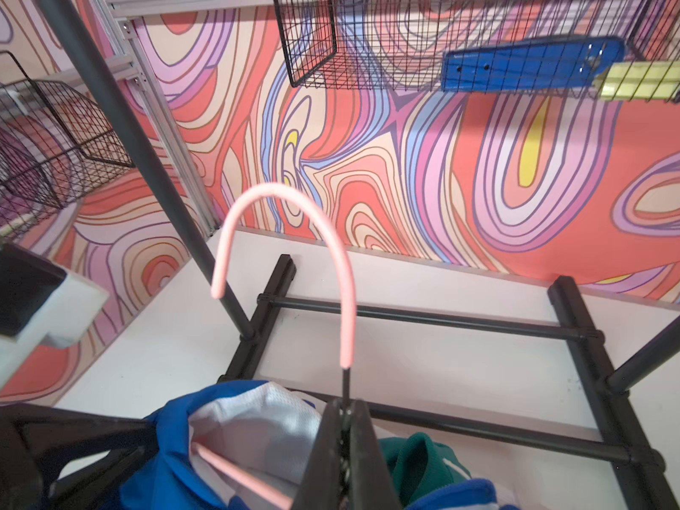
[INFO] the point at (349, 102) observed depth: 51.7cm.
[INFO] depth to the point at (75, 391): 51.0cm.
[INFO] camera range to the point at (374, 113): 51.4cm.
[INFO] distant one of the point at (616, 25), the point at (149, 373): The point at (149, 373).
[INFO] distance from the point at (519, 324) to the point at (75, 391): 77.2cm.
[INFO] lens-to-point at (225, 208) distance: 80.8cm.
